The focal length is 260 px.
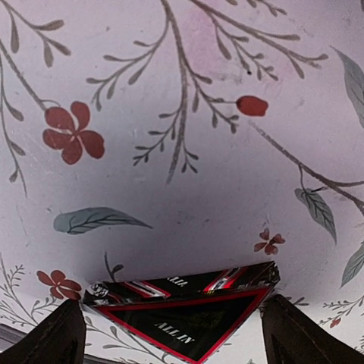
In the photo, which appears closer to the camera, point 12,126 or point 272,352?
point 12,126

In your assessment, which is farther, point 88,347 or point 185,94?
point 88,347

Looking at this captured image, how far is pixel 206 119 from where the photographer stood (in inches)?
2.51

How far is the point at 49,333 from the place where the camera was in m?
0.06

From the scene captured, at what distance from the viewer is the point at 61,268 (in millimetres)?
85

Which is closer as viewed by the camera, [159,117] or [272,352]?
[159,117]

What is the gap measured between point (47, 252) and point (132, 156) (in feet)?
0.16

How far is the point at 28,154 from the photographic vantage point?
0.07 m

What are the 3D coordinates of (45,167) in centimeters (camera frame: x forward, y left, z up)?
(6.8, 4.0, 0.4)

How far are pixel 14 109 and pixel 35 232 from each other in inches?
1.67

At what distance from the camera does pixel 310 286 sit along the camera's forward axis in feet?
0.30

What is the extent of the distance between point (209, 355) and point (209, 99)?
0.336 feet

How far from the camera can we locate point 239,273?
0.273 ft

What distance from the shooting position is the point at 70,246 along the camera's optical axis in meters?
0.08

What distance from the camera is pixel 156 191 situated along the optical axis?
2.84 inches

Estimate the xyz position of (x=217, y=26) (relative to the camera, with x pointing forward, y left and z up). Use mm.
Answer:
(54, -9, 37)

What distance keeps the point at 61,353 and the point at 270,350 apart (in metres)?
0.08

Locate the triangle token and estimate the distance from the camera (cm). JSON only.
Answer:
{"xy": [184, 311], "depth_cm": 8.2}
